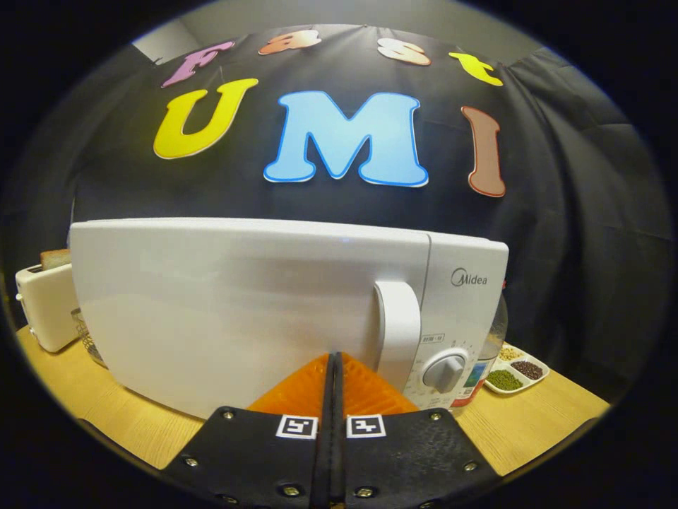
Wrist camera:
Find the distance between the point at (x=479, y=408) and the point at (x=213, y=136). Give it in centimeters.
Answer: approx. 78.5 centimeters
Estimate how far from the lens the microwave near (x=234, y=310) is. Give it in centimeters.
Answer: approx. 12.6 centimeters
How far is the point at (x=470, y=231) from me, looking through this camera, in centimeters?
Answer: approx. 48.3 centimeters
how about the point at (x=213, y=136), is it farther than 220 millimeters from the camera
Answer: yes
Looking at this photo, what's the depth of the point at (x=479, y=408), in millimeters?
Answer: approx. 192 millimeters
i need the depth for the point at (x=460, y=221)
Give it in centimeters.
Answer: approx. 47.7 centimeters
